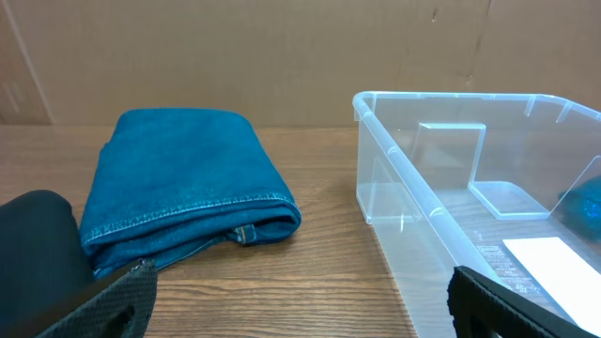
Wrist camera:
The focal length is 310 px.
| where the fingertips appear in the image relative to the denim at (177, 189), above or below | below |
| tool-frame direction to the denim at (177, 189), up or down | down |
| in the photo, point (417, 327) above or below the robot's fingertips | below |
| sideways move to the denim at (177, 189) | 126 mm left |
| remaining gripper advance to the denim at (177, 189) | 199 mm |
